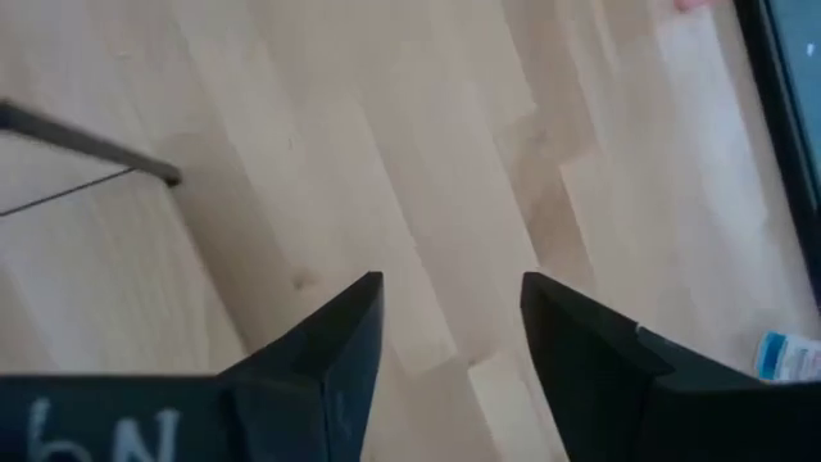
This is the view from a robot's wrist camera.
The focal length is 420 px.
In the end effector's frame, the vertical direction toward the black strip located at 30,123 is up.
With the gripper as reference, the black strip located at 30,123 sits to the left.
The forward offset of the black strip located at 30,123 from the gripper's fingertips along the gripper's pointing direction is 2.7 cm.
